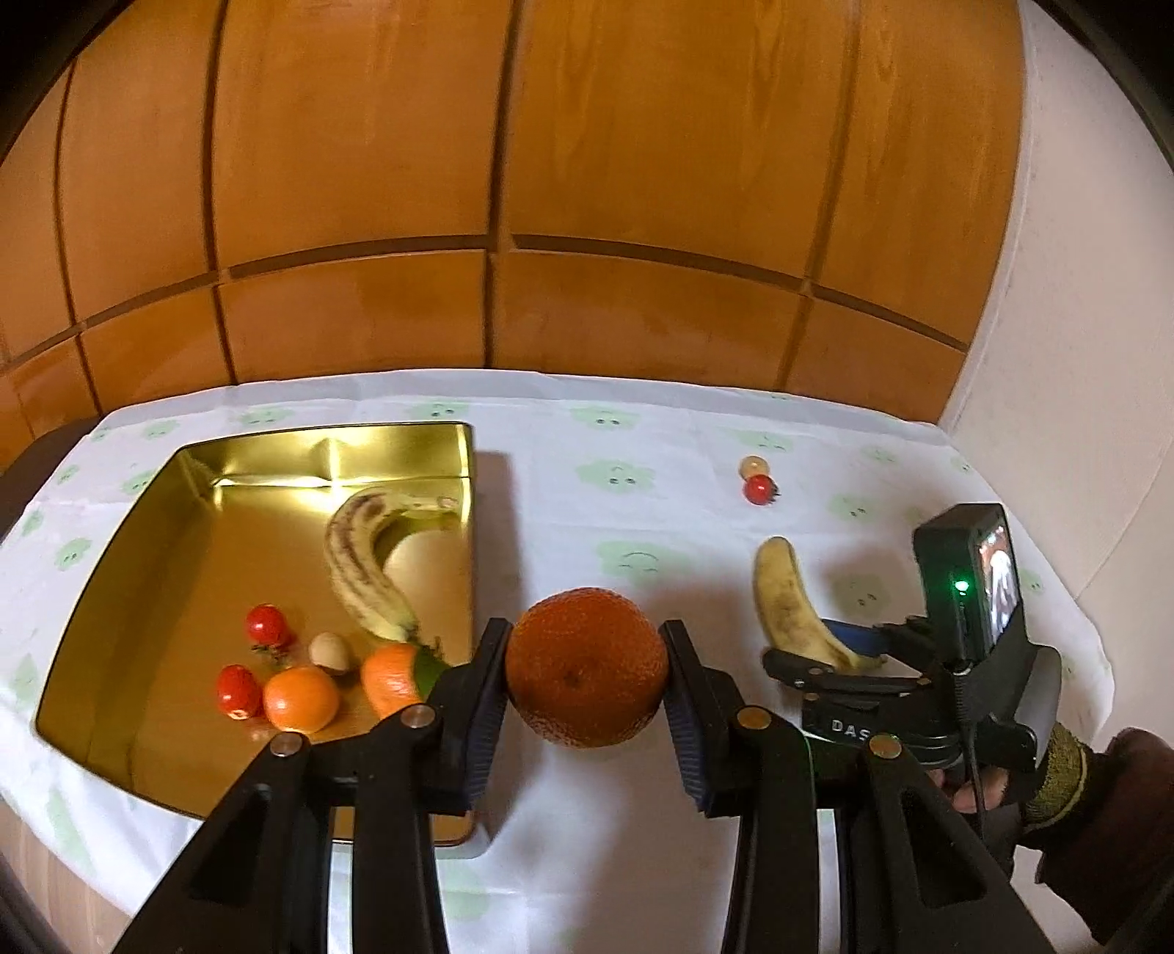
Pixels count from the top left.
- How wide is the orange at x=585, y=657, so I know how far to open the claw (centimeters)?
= 3.7
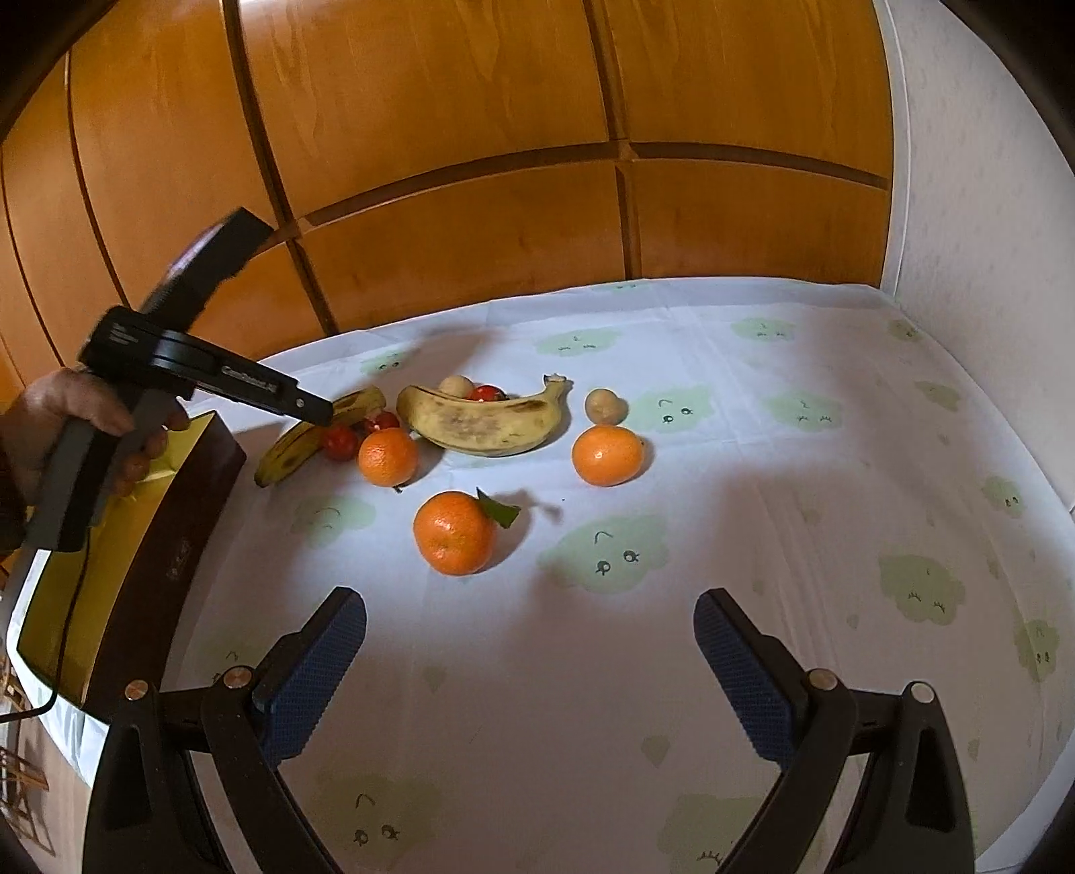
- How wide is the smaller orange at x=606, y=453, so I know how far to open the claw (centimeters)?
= 4.0
